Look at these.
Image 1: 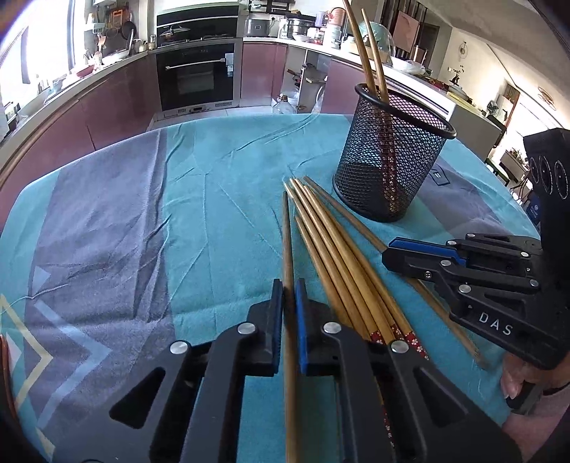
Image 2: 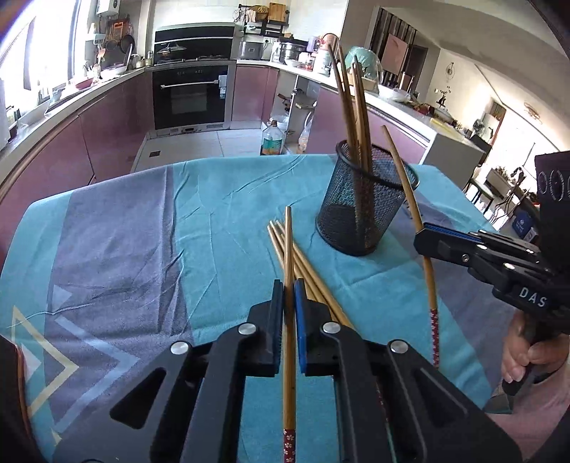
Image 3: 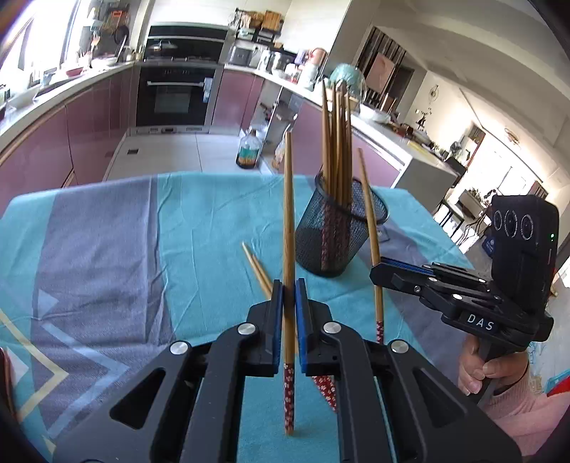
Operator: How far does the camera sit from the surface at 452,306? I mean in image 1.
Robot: The depth is 7.9 centimeters.
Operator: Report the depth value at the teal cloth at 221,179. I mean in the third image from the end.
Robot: The depth is 18.8 centimeters.
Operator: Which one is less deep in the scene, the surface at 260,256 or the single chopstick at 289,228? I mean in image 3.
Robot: It's the single chopstick at 289,228.
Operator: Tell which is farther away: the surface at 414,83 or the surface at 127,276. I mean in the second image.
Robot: The farther one is the surface at 414,83.
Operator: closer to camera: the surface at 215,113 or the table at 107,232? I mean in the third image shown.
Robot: The table at 107,232 is the nearer one.
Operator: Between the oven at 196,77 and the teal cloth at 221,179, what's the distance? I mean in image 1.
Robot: ~213.1 centimeters
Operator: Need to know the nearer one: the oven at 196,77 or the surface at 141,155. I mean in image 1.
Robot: Should be the surface at 141,155.
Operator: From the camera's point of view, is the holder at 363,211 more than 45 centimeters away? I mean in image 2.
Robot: No
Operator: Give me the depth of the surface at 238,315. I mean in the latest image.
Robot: The surface at 238,315 sits about 18.6 centimeters away.
